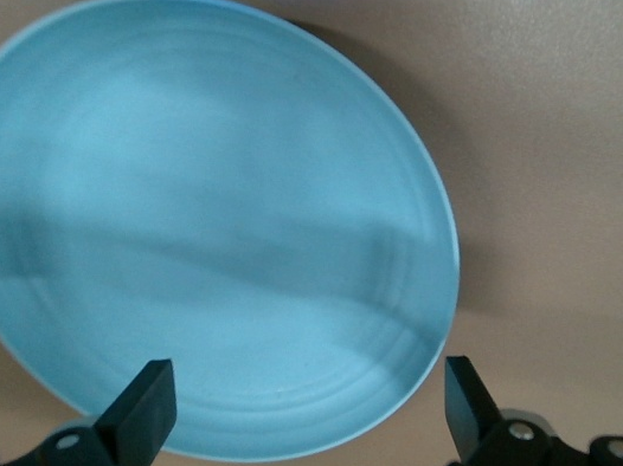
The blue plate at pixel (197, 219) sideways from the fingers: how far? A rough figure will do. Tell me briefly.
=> 49 millimetres left, approximately.
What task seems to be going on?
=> A gripper seems to be positioned over a plate, perhaps to pick it up.
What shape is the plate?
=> Round
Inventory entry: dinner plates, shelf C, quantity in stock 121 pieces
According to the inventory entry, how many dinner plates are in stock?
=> 121 pieces
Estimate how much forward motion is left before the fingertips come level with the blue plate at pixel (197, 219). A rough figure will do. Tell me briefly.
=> 32 millimetres more.
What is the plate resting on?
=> A plain brownish surface
